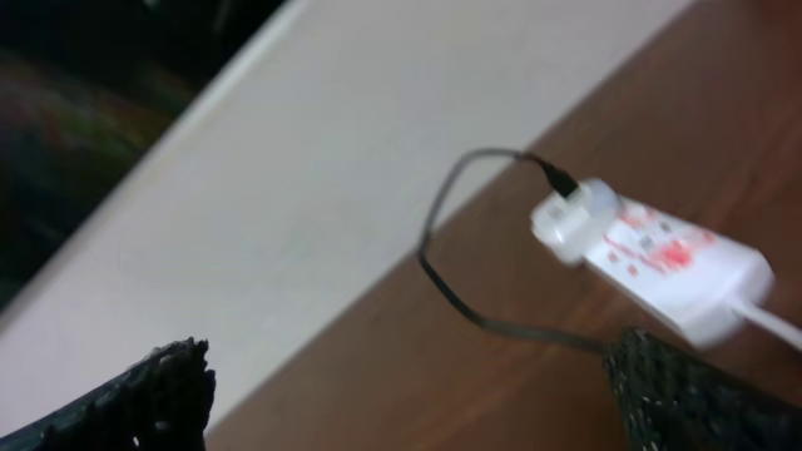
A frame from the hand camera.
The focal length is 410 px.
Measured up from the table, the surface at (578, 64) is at 4.1 centimetres.
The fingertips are 19.4 centimetres off the table.
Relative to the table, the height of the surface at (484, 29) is 17.0 centimetres.
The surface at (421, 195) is 5.5 centimetres above the table.
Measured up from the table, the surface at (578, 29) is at 7.9 centimetres.
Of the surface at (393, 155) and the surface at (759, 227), the surface at (393, 155) is higher.
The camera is 24.7 centimetres above the table.
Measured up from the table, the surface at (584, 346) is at 0.0 centimetres.
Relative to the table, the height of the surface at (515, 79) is 8.8 centimetres.
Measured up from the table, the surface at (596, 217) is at 4.5 centimetres.
